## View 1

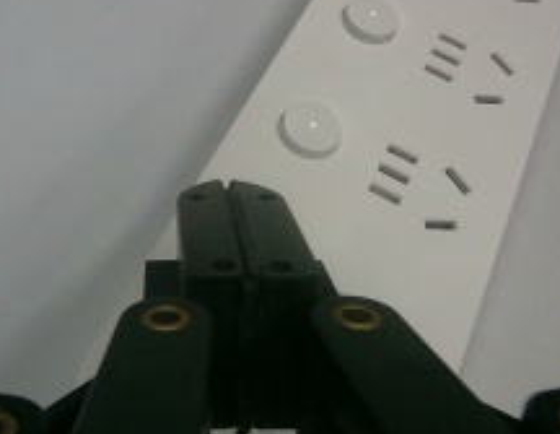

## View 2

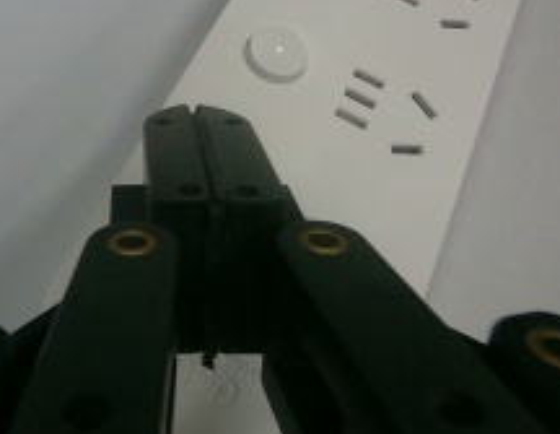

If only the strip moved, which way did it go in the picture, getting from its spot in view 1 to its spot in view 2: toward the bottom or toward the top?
Toward the top
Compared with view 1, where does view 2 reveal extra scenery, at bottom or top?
Bottom
